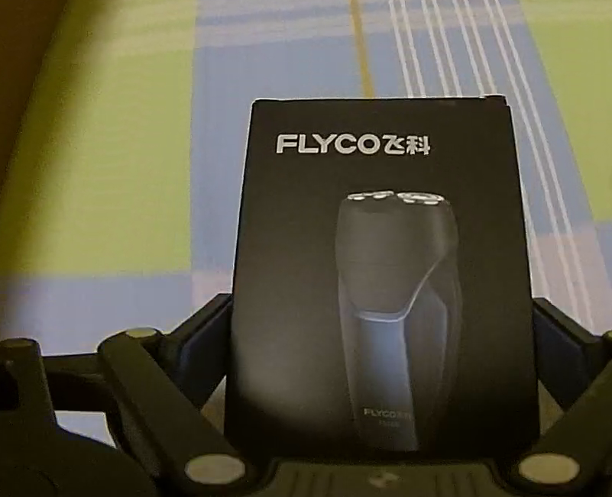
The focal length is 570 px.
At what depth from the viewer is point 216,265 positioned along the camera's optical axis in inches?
7.74

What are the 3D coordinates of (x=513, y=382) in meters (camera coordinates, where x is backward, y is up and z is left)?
(-0.119, -0.031, -0.045)

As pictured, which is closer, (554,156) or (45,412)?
(45,412)

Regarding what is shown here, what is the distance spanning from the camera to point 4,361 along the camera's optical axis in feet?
0.289

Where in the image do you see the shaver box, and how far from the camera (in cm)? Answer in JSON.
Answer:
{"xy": [383, 263], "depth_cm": 12.7}

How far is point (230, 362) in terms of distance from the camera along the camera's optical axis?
0.422 ft

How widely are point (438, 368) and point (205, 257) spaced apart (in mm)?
102

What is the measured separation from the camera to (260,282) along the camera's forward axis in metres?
0.132

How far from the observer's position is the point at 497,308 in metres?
0.124

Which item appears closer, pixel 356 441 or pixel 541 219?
pixel 356 441

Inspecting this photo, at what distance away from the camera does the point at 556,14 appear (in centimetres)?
22.1

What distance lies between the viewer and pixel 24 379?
8.3 centimetres

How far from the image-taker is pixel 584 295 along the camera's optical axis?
184 mm

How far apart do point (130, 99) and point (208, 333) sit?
131 mm

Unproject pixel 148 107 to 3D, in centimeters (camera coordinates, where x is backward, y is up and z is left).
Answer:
(-21.8, 5.5, 6.4)

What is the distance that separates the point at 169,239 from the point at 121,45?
9.3cm

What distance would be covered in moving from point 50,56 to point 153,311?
12.9 cm

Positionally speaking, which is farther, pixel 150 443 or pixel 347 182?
pixel 347 182
